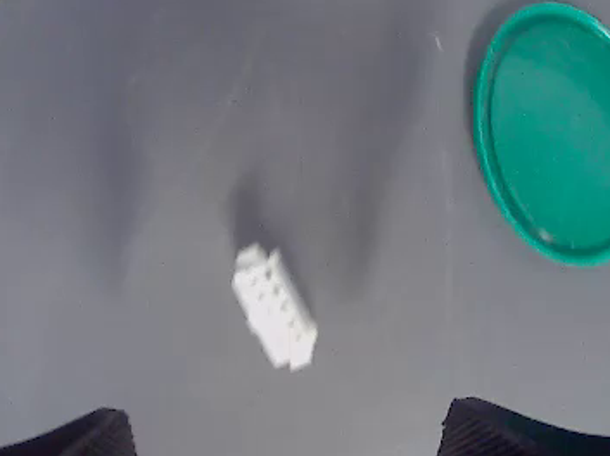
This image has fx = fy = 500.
[INFO] point (311, 434) depth: 13.1cm
[INFO] sensor-to-point (282, 0) distance: 13.1cm
[INFO] depth reading for point (180, 152): 13.0cm
[INFO] Euclidean point (484, 285)–point (355, 26): 8.4cm
[INFO] point (355, 26) camera range: 13.1cm
[INFO] point (227, 289) camera range: 13.0cm
